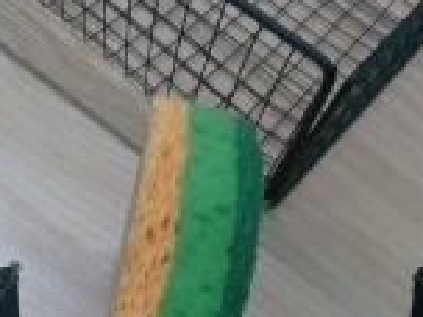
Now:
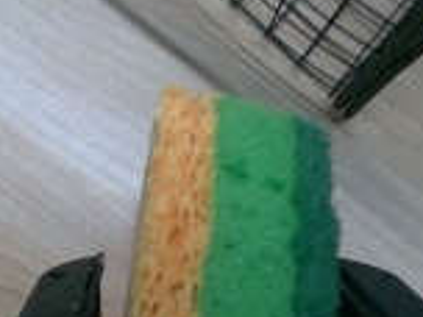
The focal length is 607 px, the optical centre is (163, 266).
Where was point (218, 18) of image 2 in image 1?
hidden
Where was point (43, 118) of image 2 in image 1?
[46, 194]
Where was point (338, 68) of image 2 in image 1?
[265, 175]
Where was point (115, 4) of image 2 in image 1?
[104, 125]
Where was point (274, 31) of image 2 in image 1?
hidden
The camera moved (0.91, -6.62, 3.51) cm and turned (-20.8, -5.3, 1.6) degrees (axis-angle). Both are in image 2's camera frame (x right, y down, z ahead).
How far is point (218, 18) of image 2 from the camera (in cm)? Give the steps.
Match in image 1: hidden, so can't triangulate
Depth: about 18.4 cm
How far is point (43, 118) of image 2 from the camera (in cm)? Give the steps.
Match in image 1: (46, 194)
Lens distortion: small
Without the rotation = (46, 194) rotated by (20.8, 5.3, -1.6) degrees = (88, -45)
Parallax in y = -45 - 118 = -163 px
Pixels from centre = -45 - 266 = -311 px
Depth = (focal length * move down - pixels from centre * move ahead) / parallax = (607 * (-6.62) - (-311) * 3.51) / (-163) = (-4018.34 - (-1091.61)) / (-163) = -2926.73 / (-163) = 18.0 cm
